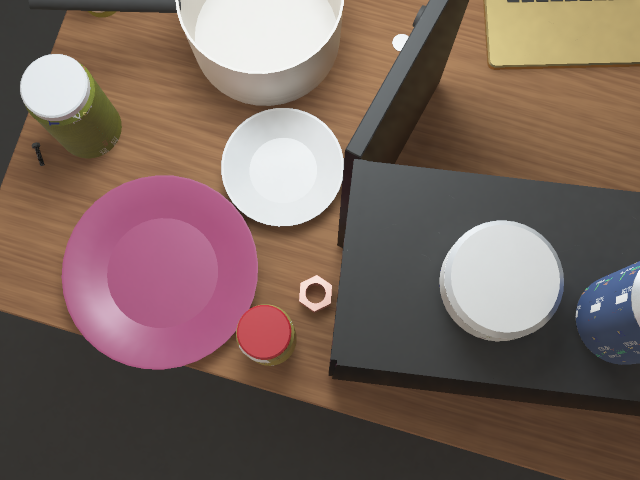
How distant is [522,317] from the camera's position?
1.912ft

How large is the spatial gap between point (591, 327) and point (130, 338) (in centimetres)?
60.5

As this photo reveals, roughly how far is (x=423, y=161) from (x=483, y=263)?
488 millimetres

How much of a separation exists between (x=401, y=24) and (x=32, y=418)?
3.757 ft

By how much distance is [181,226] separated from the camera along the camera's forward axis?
1.045m

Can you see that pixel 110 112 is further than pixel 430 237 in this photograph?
Yes

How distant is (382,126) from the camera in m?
0.676

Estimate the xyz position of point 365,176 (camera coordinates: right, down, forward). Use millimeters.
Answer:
(35, -49, 639)

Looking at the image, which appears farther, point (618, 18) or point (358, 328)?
point (618, 18)

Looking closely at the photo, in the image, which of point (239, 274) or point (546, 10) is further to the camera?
point (546, 10)

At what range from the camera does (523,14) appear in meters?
1.088

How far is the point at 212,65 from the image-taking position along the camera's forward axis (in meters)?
0.987

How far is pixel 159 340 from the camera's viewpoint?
1.012 metres

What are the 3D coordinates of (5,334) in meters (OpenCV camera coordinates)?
(-0.664, 0.199, 1.756)

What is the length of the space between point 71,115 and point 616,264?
604mm

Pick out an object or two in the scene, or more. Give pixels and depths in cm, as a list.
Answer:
- can (501,281): 58.8 cm

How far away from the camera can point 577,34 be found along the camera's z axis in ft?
3.551

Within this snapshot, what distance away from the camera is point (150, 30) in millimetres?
1099
